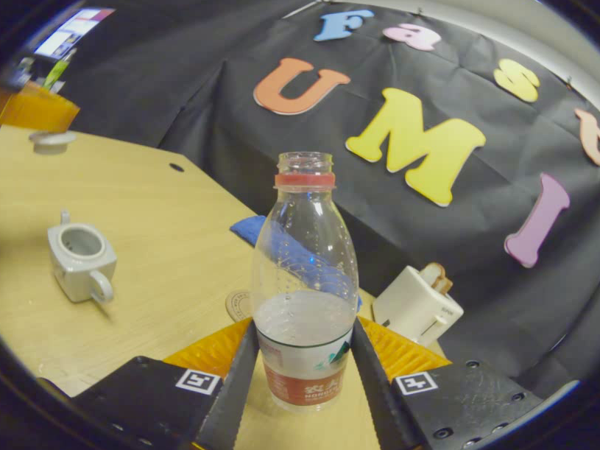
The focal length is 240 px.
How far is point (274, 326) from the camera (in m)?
0.107
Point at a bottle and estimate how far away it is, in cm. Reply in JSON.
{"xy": [305, 278], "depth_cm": 10.6}
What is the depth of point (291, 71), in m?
0.821
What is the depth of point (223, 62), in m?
0.914
